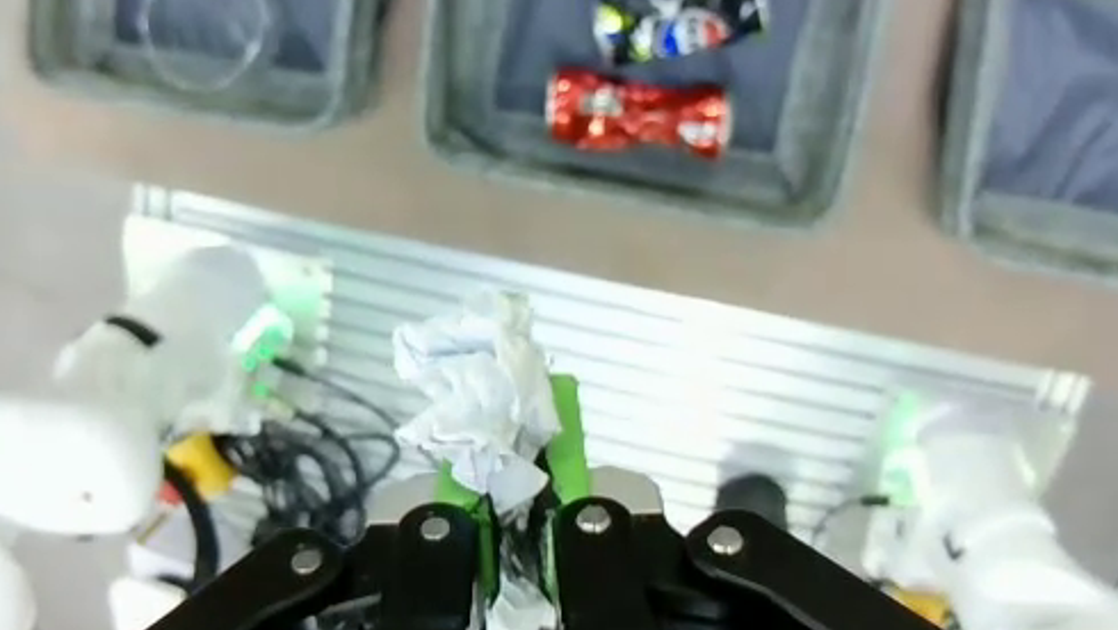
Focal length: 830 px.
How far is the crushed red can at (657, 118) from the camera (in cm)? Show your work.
True span ≈ 12.5 cm
Opposite edges: (546, 105), (731, 127)
Apparent span = √((731 − 546)² + (127 − 105)²) = 186 px
Distance = focal length × true span / apparent span = 830 × 12.5 / 186 = 55.8 cm
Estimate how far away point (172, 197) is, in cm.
86.5
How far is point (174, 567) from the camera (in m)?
1.271
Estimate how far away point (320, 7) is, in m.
0.615
